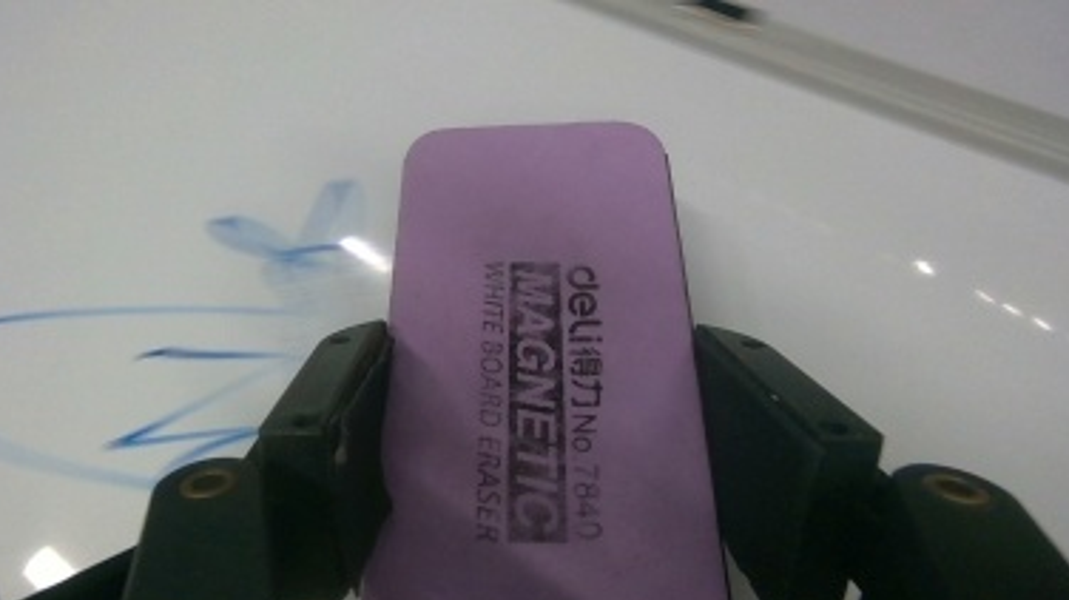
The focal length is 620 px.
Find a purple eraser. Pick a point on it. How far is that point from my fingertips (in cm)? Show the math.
Where the fingertips would meet: at (525, 376), depth ≈ 11.2 cm
Purple eraser: at (547, 570), depth ≈ 7.6 cm
Forward = object depth − fingertip depth = 7.6 − 11.2 = -3.6 cm
Right of the fingertips ≈ 0.0 cm
Down from the fingertips ≈ 2.2 cm
Total distance = √(forward² + right² + down²) = √((-3.6)² + 0.0² + 2.2²) = 4.2 cm
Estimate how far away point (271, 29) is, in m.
0.180
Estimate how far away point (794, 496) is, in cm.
6.7
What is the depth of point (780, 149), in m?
0.148
